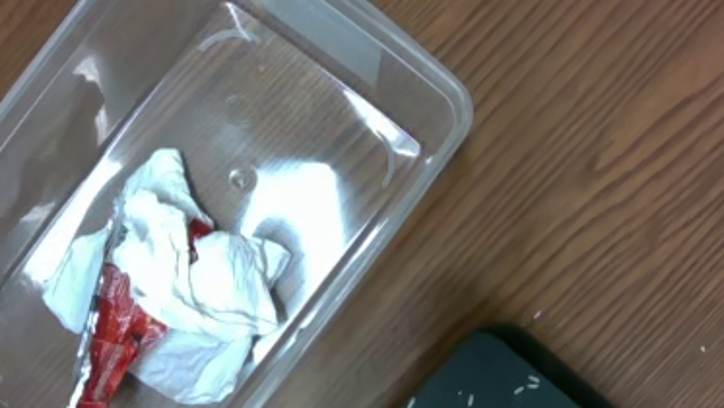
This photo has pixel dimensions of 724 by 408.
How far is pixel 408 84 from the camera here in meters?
0.324

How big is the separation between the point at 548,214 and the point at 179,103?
0.236 metres

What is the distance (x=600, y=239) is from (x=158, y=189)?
0.265 metres

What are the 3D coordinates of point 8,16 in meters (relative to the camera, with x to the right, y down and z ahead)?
(-0.229, -0.122, 0.400)

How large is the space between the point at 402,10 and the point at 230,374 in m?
0.242

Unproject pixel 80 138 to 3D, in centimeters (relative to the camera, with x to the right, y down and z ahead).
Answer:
(-17.1, -3.9, 37.2)

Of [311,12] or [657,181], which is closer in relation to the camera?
[311,12]

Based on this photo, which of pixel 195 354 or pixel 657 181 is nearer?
pixel 195 354

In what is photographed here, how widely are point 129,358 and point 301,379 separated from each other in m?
0.103

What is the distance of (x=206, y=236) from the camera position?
1.149ft

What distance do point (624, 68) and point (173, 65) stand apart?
0.274 metres

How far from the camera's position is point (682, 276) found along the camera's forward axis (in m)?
0.383

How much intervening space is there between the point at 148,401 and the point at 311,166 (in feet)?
0.581

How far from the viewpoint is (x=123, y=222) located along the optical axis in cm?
35.2

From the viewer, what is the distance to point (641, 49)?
39.7 cm

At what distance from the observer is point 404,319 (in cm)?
38.1

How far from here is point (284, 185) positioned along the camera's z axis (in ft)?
1.271

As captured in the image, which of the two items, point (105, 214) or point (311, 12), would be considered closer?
point (311, 12)

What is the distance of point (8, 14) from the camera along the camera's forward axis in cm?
40.0

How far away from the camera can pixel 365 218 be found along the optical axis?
0.386 meters

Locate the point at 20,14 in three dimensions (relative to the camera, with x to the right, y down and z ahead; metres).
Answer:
(-0.222, -0.123, 0.400)
